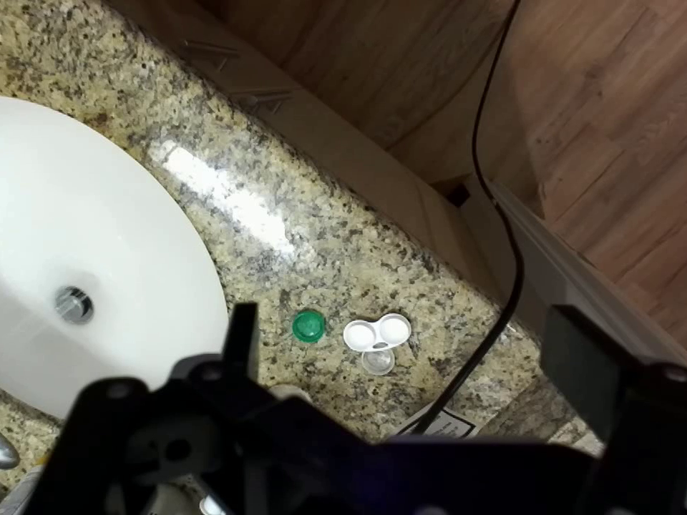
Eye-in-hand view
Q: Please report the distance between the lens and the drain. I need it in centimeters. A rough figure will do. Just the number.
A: 53
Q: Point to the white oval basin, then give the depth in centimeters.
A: (27, 187), 50 cm
